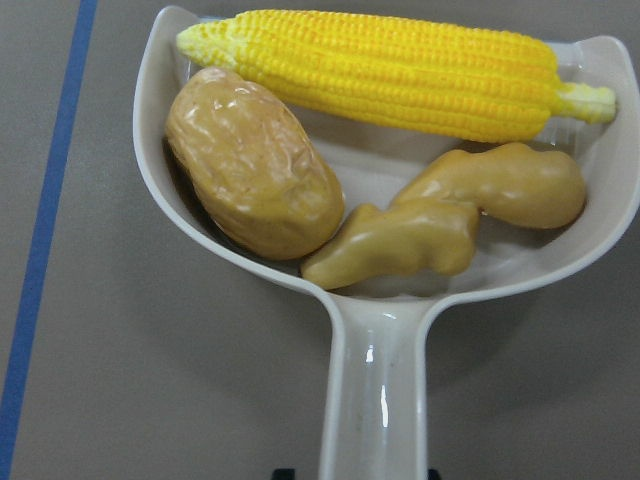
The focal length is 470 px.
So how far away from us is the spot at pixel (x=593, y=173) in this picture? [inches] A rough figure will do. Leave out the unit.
9

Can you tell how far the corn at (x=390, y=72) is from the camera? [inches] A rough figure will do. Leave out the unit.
8

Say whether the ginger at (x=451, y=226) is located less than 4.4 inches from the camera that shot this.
No.

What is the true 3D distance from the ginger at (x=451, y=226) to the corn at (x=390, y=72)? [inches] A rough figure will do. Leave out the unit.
3

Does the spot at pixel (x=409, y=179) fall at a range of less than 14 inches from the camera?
Yes.

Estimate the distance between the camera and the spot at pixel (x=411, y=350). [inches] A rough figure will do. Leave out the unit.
7

